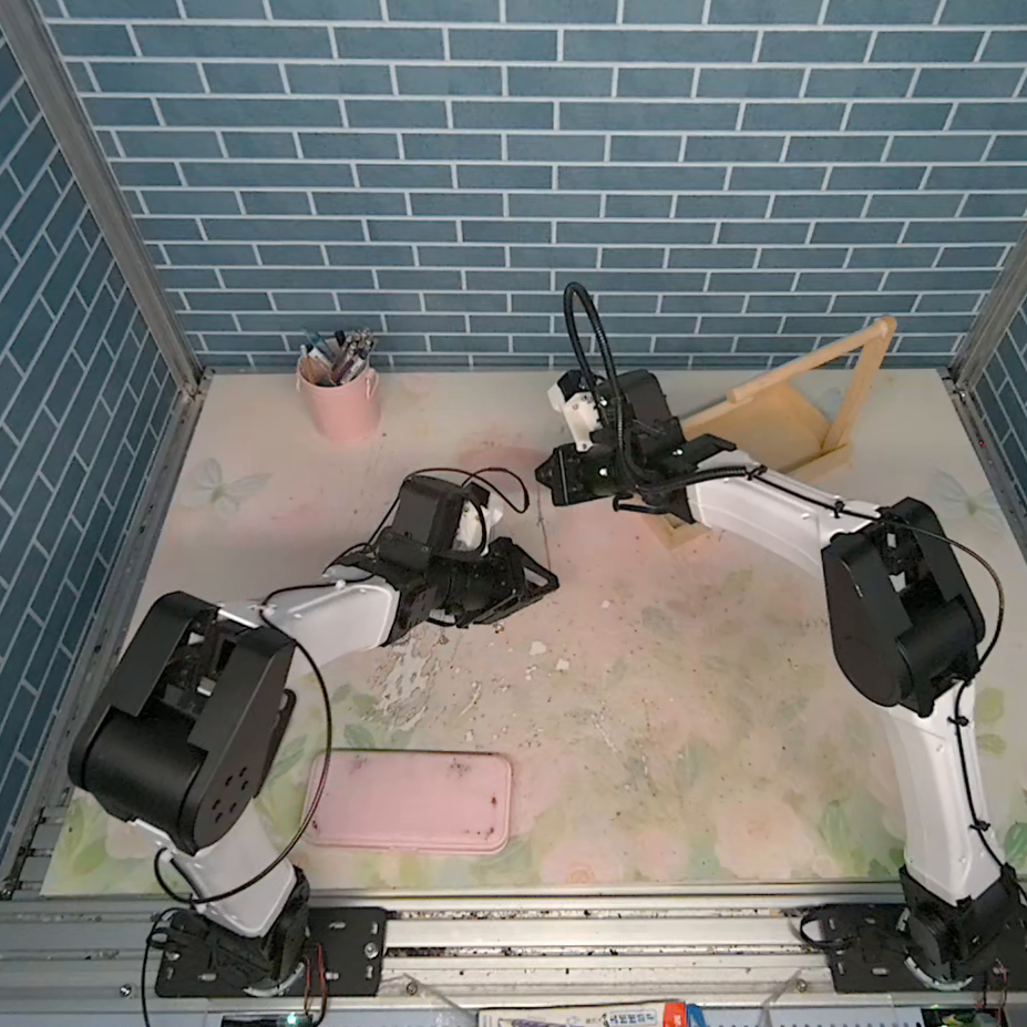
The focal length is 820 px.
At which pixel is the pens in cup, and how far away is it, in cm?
(343, 356), 102.1 cm
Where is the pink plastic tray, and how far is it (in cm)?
(359, 800), 82.1 cm
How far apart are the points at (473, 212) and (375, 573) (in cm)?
55.2
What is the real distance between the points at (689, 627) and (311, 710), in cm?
44.3
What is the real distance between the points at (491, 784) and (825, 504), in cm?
44.9
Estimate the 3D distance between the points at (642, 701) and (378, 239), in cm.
67.5
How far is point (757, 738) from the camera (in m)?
0.890
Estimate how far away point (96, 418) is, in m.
1.024
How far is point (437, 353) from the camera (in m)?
1.252
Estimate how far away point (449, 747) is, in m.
0.880
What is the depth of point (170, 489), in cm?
111.1
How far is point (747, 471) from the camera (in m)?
0.694
